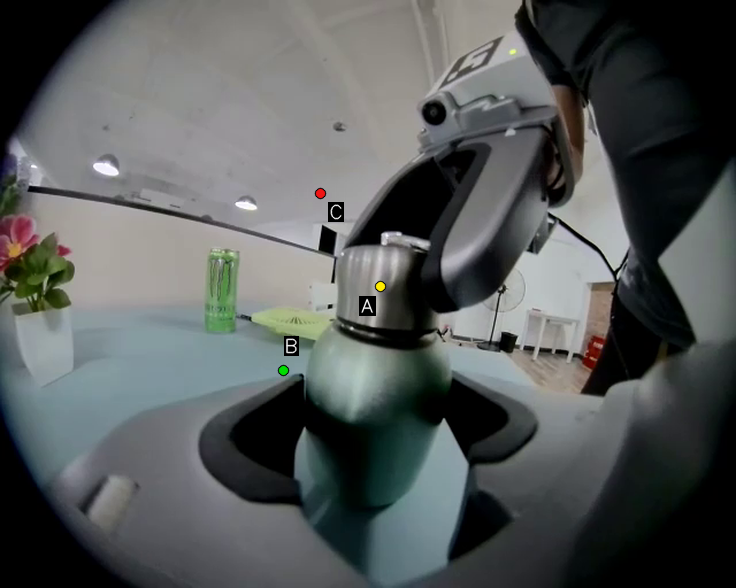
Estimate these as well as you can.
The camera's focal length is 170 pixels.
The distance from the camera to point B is 0.2 m.
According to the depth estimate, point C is 4.0 m from the camera.
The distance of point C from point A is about 4.8 m.
